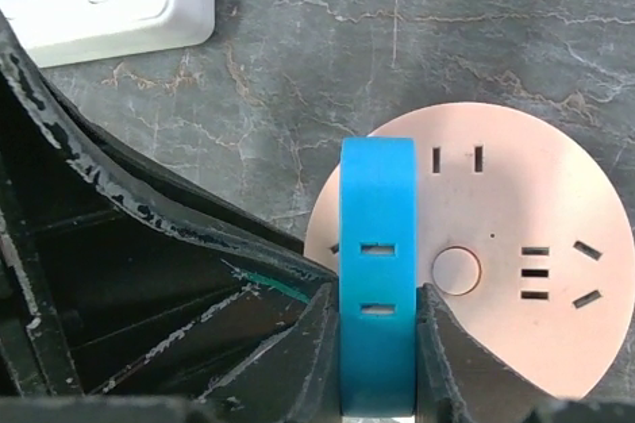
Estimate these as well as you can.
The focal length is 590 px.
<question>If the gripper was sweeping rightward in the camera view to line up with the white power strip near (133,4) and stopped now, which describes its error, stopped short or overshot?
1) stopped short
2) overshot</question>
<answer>2</answer>
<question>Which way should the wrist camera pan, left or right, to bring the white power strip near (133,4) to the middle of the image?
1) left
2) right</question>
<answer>1</answer>
